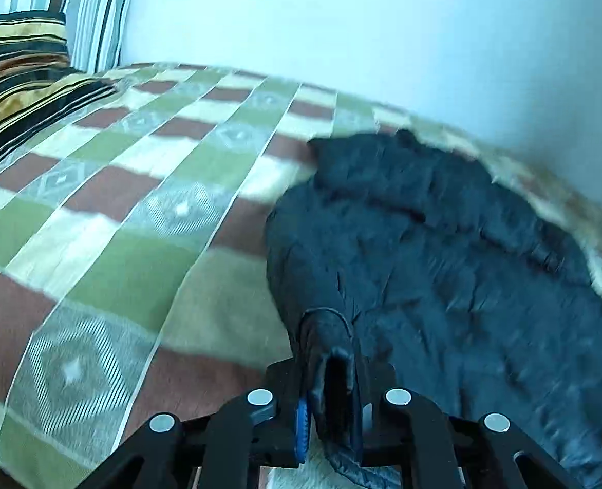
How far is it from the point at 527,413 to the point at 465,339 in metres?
0.087

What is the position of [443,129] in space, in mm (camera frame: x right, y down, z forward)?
(390, -327, 781)

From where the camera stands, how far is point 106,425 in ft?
0.484

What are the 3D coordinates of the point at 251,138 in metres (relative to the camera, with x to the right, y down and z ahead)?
(-0.083, -0.171, 0.492)

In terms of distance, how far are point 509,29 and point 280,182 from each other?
0.838 m

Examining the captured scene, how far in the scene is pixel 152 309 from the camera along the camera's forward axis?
224 millimetres

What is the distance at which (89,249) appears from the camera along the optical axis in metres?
0.253

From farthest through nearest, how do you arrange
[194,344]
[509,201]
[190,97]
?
1. [190,97]
2. [509,201]
3. [194,344]

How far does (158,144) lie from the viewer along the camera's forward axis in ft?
1.415

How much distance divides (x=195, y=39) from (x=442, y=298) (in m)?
0.979

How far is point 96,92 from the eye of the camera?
21.58 inches

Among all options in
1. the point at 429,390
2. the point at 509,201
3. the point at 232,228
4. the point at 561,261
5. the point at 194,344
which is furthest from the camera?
the point at 509,201

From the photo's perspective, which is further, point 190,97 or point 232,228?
point 190,97

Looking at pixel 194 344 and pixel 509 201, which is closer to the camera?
pixel 194 344

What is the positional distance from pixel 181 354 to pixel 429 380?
6.95 inches

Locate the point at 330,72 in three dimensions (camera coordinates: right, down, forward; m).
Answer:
(0.074, -0.492, 0.809)

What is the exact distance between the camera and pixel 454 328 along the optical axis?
9.32 inches

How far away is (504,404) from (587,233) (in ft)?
2.412

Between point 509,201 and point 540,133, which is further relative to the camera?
point 540,133

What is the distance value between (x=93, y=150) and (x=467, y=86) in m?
0.922

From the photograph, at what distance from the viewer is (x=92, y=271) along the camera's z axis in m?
0.235

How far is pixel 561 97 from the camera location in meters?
0.665

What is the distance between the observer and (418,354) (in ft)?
0.694
